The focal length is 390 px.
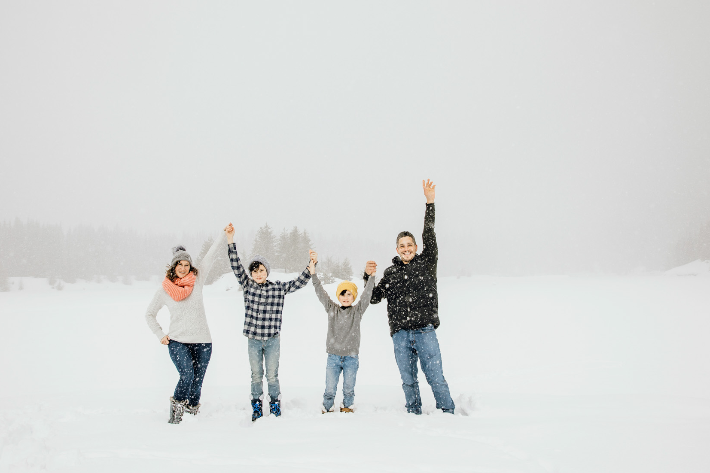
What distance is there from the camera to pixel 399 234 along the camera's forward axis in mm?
5286

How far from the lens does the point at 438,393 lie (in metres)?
4.99

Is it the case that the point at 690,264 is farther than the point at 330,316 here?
Yes

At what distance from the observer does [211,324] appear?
1682 cm

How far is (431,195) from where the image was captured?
205 inches

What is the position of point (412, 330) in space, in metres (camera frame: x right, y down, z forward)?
(0.76, 1.23, 5.07)

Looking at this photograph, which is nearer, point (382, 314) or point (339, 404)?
point (339, 404)

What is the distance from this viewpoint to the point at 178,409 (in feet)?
15.6

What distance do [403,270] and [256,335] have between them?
2.19 meters

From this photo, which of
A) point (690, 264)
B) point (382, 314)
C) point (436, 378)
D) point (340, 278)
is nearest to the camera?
point (436, 378)

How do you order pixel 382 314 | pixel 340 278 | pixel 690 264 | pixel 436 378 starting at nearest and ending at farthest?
1. pixel 436 378
2. pixel 382 314
3. pixel 340 278
4. pixel 690 264

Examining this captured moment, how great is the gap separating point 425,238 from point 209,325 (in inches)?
576

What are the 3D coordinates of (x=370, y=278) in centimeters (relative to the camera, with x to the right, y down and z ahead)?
(22, 59, 539)

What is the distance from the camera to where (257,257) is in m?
5.59

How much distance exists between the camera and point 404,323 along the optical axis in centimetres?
507

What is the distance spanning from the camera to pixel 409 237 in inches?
211

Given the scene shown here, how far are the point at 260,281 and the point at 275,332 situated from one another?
749mm

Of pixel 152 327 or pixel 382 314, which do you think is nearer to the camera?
pixel 152 327

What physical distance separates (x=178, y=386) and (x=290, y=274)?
26.1 meters

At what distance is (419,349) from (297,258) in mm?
31502

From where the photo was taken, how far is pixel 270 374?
5.26 m

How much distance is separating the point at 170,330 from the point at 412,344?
325 centimetres

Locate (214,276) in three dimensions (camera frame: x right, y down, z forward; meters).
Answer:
(-14.35, 4.09, 39.50)
